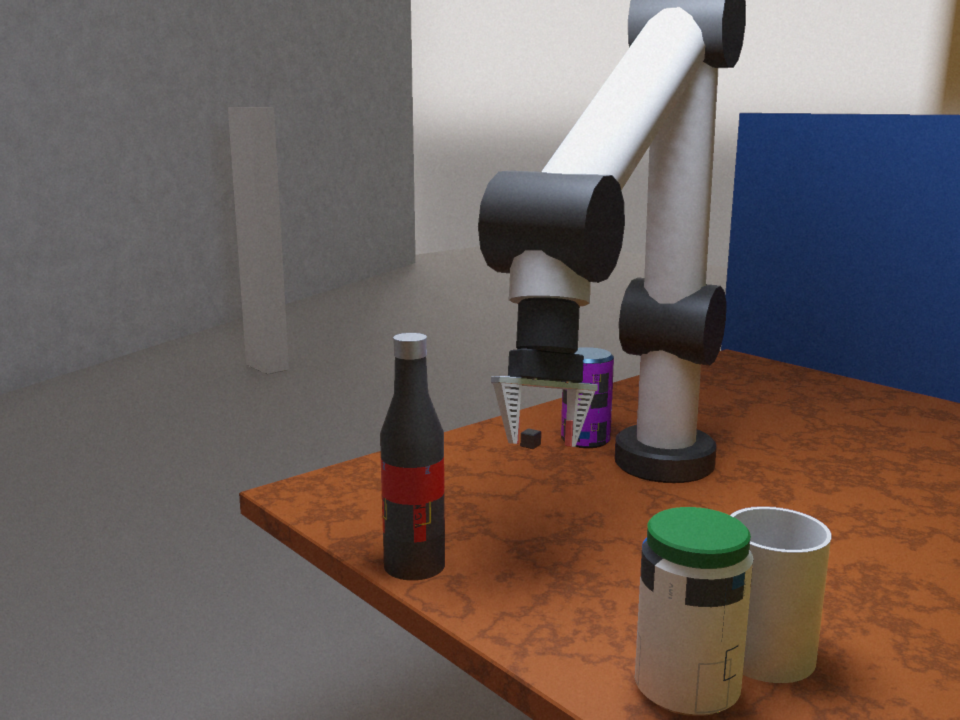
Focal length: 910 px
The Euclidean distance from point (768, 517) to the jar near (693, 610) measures 150 millimeters.
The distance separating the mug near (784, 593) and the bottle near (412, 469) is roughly 334 millimeters.
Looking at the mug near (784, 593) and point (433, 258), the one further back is point (433, 258).
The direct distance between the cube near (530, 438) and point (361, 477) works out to 230 millimeters.
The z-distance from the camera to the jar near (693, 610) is 641 millimeters.
